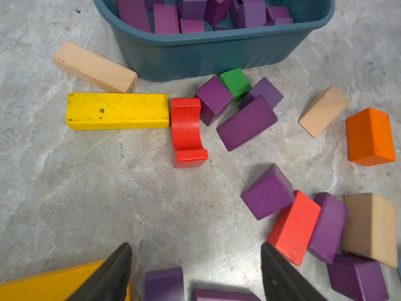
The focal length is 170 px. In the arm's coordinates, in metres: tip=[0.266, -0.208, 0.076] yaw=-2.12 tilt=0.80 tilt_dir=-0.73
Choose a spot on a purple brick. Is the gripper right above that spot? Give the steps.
Purple brick: pixel (164, 283)
Where the gripper would land: (184, 233)
Error right in the image ≈ -0.017 m
Error up in the image ≈ -0.032 m
Image right, in the arm's axes = (cos(yaw), sin(yaw)) = (cos(-2.12), sin(-2.12)) = (-0.522, -0.853)
Image up, in the arm's axes = (-sin(yaw), cos(yaw)) = (0.853, -0.522)
Move = error right * image right + error up * image up = -0.017 * (-0.522, -0.853) + (-0.032) * (0.853, -0.522) = (-0.018, 0.031) m
Goal = tip + move = (0.266, -0.208) + (-0.018, 0.031) = (0.248, -0.177) m
Length of the move = sqrt((-0.018)^2 + 0.031^2) = 0.036 m
Lined up (within 0.02 m)? 0.036 >= 0.02, so no
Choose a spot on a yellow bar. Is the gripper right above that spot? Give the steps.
Yellow bar: pixel (116, 111)
Where the gripper would land: (184, 233)
Error right in the image ≈ -0.069 m
Error up in the image ≈ 0.101 m
Image right, in the arm's axes = (cos(yaw), sin(yaw)) = (cos(-2.12), sin(-2.12)) = (-0.522, -0.853)
Image up, in the arm's axes = (-sin(yaw), cos(yaw)) = (0.853, -0.522)
Move = error right * image right + error up * image up = -0.069 * (-0.522, -0.853) + 0.101 * (0.853, -0.522) = (0.122, 0.006) m
Goal = tip + move = (0.266, -0.208) + (0.122, 0.006) = (0.388, -0.202) m
Length of the move = sqrt(0.122^2 + 0.006^2) = 0.122 m
Lined up (within 0.02 m)? 0.122 >= 0.02, so no
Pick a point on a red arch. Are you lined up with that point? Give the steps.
Red arch: pixel (186, 130)
Where the gripper would land: (184, 233)
Error right in the image ≈ -0.002 m
Error up in the image ≈ 0.090 m
Image right, in the arm's axes = (cos(yaw), sin(yaw)) = (cos(-2.12), sin(-2.12)) = (-0.522, -0.853)
Image up, in the arm's axes = (-sin(yaw), cos(yaw)) = (0.853, -0.522)
Move = error right * image right + error up * image up = -0.002 * (-0.522, -0.853) + 0.090 * (0.853, -0.522) = (0.078, -0.045) m
Goal = tip + move = (0.266, -0.208) + (0.078, -0.045) = (0.344, -0.253) m
Length of the move = sqrt(0.078^2 + (-0.045)^2) = 0.090 m
Lined up (within 0.02 m)? 0.090 >= 0.02, so no
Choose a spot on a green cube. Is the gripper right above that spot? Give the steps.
Green cube: pixel (234, 82)
Where the gripper would land: (184, 233)
Error right in the image ≈ 0.051 m
Error up in the image ≈ 0.150 m
Image right, in the arm's axes = (cos(yaw), sin(yaw)) = (cos(-2.12), sin(-2.12)) = (-0.522, -0.853)
Image up, in the arm's axes = (-sin(yaw), cos(yaw)) = (0.853, -0.522)
Move = error right * image right + error up * image up = 0.051 * (-0.522, -0.853) + 0.150 * (0.853, -0.522) = (0.101, -0.122) m
Goal = tip + move = (0.266, -0.208) + (0.101, -0.122) = (0.367, -0.330) m
Length of the move = sqrt(0.101^2 + (-0.122)^2) = 0.158 m
Lined up (within 0.02 m)? 0.158 >= 0.02, so no
